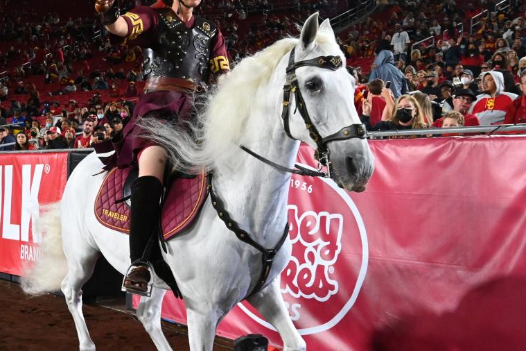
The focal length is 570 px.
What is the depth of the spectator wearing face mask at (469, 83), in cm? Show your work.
Opposite edges: (465, 69), (475, 95)
Physical size ≈ 36.0 cm
Apparent size = √((475 - 465)² + (95 - 69)²) = 28 px
Depth = focal length · physical size / apparent size = 570 · 36.0 / 28 = 732.9 cm
